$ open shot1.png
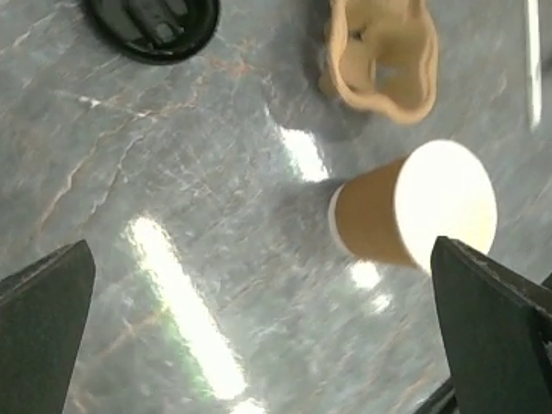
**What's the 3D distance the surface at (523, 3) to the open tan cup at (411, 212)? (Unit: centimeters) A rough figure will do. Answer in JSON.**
{"result_cm": 35}

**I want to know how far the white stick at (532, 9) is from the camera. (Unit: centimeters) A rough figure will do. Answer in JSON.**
{"result_cm": 60}

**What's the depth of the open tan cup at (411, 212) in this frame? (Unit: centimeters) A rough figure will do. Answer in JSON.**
{"result_cm": 37}

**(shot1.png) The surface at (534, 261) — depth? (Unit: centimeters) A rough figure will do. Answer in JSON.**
{"result_cm": 57}

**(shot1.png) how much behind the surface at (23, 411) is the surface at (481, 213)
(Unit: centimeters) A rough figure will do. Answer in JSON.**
{"result_cm": 30}

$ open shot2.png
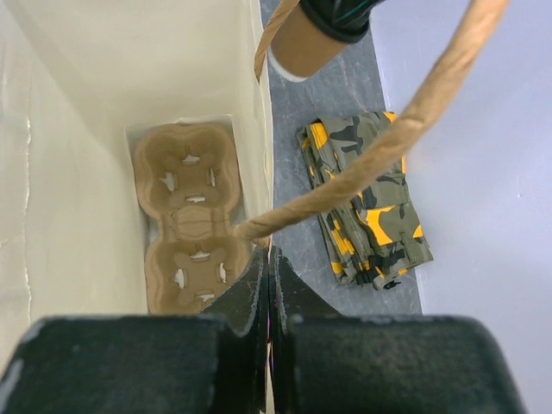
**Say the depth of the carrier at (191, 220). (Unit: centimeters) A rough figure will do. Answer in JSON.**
{"result_cm": 35}

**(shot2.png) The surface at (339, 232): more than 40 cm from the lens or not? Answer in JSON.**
{"result": true}

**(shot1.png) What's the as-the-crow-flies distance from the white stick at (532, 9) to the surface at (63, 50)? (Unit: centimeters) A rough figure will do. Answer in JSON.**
{"result_cm": 47}

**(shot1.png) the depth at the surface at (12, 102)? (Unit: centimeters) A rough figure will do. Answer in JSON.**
{"result_cm": 34}

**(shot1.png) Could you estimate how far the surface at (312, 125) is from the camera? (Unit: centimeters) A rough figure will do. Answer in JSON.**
{"result_cm": 45}

